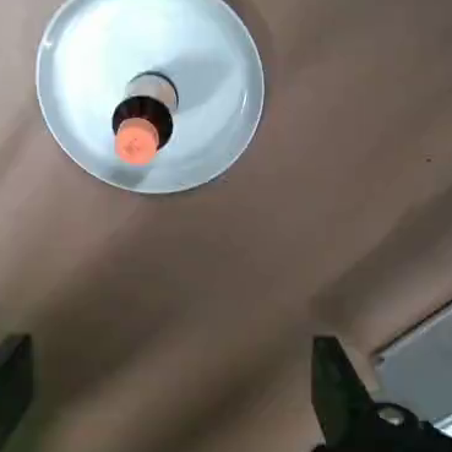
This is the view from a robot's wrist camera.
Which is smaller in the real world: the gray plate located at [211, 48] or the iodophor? iodophor
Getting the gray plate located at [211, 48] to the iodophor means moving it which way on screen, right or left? left
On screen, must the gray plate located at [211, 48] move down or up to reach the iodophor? down
